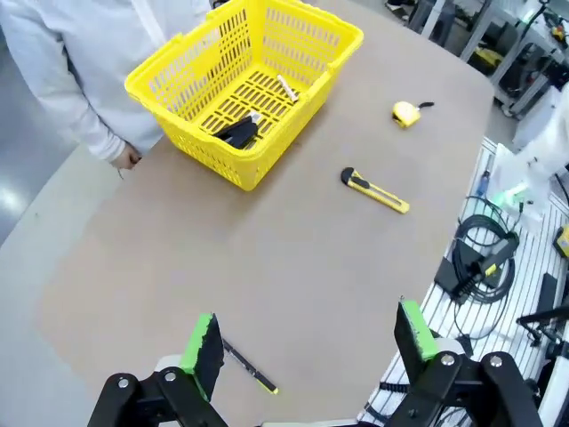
> Estimate the true distance between the spot at pixel (535, 246) and the knife at pixel (375, 189). In cm, please. Digits only.
60.6
> Find the distance between the knife at pixel (375, 189) and the camera. In cm, please. Digits only.
59.4
> how much behind the spot at pixel (253, 334) is the marker at pixel (286, 87)
In cm, please. Digits only.
15.9
> Find the distance between the spot at pixel (19, 241) and the camera. In cm, please. Digits only.
138.5
> From the camera, how far is the spot at pixel (46, 30), in cm? Digits only.
39.9
> What's the as-the-crow-flies distance from the spot at pixel (19, 241) to the marker at pixel (286, 87), in cm? Digits only.
172.5
> Give the depth of the spot at pixel (372, 340) relative to the camera. In cm, please. Digits only.
50.2
